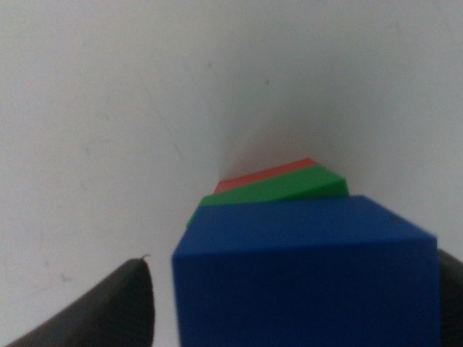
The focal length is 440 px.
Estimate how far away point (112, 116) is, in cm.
22.2
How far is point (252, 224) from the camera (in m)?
0.135
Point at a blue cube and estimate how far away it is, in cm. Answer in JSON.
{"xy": [306, 273], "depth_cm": 10.5}
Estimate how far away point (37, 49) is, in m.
0.215
